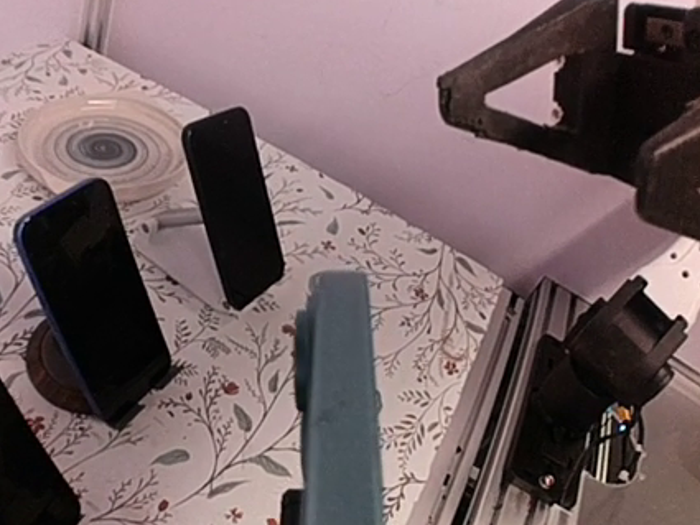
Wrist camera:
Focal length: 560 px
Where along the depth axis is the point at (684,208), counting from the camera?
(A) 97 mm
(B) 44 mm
A

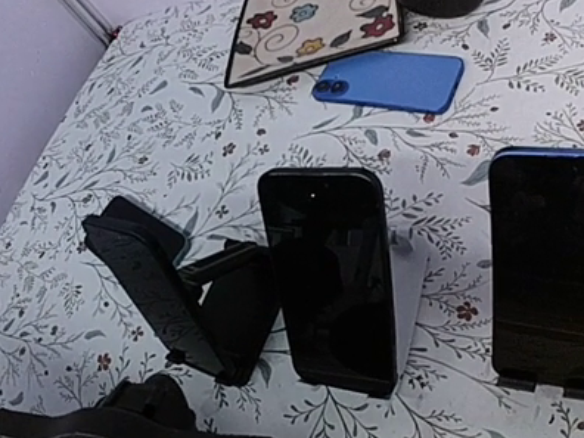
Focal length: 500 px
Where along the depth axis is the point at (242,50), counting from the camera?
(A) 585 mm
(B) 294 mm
A

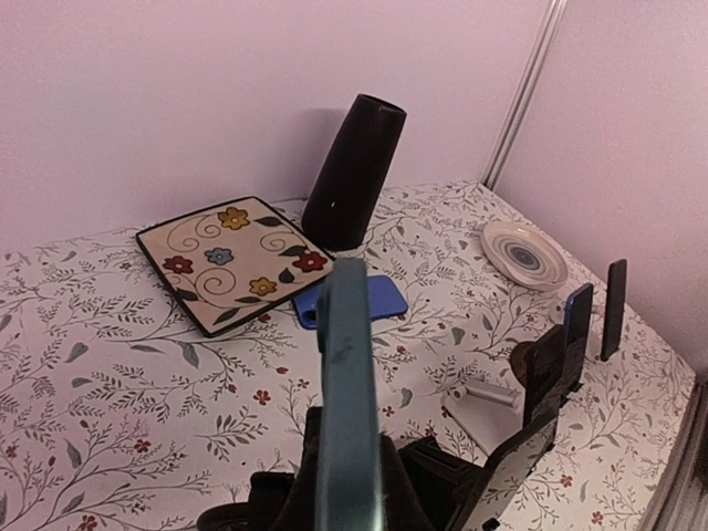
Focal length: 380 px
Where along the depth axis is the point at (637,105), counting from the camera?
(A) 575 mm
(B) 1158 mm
A

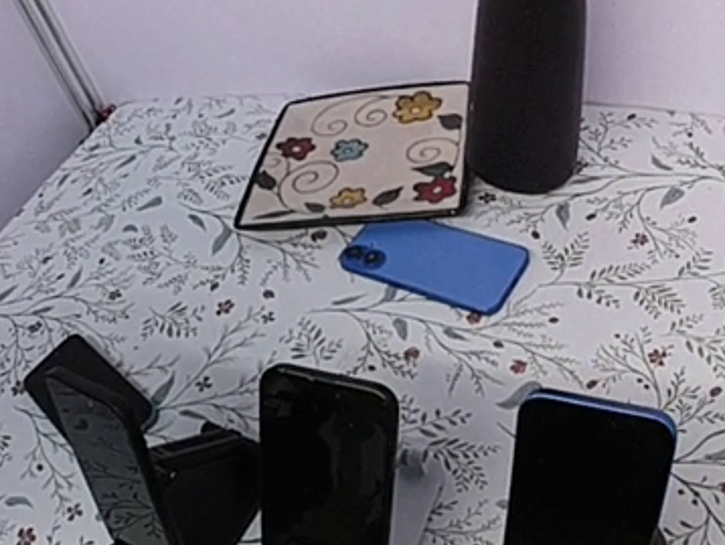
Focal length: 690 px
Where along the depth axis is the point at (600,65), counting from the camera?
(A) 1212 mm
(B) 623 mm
B

